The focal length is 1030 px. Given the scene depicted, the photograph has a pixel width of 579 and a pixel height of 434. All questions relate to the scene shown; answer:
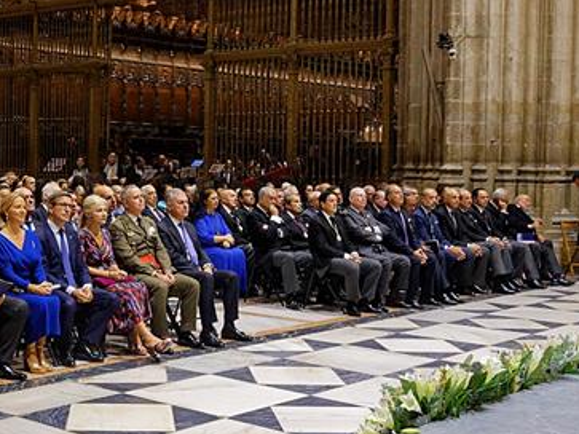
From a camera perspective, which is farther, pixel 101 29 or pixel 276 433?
pixel 101 29

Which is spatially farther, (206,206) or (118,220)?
(206,206)

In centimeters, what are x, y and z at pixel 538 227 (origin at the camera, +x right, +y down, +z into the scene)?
(294, 12, 1262)

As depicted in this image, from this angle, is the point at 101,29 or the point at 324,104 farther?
the point at 101,29

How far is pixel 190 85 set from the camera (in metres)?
17.7

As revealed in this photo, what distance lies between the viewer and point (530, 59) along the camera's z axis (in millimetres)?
12512

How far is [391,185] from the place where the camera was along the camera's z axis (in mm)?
10835

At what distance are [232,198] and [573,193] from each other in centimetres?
467

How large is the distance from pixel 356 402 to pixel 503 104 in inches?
284

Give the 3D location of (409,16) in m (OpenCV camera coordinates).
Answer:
(1.42, -2.40, 12.51)

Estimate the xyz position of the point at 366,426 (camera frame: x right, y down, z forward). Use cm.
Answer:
(26, 71, 354)

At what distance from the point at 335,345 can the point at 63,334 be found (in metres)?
2.19

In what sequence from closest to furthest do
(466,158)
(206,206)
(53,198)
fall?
1. (53,198)
2. (206,206)
3. (466,158)

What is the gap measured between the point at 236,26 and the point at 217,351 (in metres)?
7.92

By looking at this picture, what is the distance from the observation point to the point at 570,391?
4.12 meters

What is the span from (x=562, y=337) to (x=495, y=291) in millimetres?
7190

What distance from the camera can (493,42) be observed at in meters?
12.3

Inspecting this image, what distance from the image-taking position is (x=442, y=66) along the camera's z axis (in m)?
12.2

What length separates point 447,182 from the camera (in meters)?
12.2

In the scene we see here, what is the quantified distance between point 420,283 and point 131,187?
378 cm

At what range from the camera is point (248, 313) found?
951 cm

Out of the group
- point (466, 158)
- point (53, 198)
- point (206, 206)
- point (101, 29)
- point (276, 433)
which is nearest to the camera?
point (276, 433)

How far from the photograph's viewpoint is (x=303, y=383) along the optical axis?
21.1 ft
